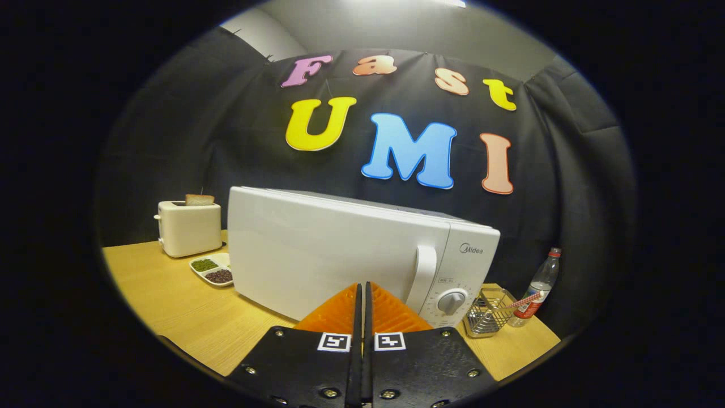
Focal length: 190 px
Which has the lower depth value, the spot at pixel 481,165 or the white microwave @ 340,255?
the white microwave @ 340,255

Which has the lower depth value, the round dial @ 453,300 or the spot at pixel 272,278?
the round dial @ 453,300

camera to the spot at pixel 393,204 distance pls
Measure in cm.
61.3 cm

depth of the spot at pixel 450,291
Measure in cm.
18.0 cm

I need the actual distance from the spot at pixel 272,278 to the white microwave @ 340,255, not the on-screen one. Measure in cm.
11.5 cm

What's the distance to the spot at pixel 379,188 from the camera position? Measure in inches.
24.4 in

